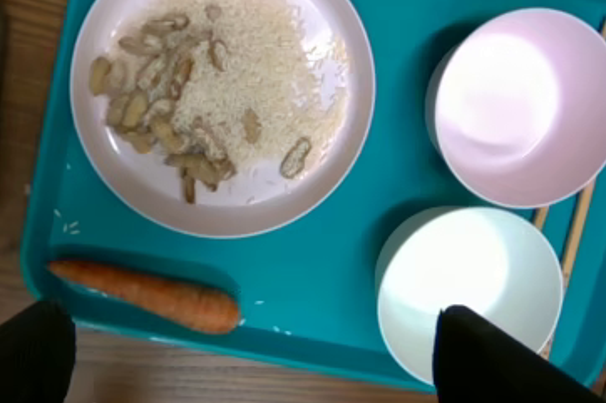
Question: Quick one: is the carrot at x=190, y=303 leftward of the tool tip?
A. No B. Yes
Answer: B.

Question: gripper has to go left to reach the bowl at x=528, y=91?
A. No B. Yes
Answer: A.

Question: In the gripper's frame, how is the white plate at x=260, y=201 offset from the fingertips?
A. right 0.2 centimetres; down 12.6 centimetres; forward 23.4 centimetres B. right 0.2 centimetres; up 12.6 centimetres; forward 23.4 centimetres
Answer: A.

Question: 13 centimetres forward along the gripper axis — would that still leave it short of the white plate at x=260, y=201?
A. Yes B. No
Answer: A.

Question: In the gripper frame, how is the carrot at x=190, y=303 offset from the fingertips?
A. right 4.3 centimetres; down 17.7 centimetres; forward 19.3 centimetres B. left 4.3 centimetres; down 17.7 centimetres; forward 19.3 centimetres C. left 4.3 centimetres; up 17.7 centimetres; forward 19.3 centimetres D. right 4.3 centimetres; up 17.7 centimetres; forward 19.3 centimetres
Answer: B.

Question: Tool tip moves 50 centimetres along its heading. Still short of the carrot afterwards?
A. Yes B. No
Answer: B.

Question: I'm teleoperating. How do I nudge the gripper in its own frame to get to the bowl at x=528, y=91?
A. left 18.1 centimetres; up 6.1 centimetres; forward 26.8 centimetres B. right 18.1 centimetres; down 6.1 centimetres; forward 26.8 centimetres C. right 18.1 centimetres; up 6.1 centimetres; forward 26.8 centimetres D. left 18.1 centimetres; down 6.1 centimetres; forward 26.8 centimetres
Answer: B.

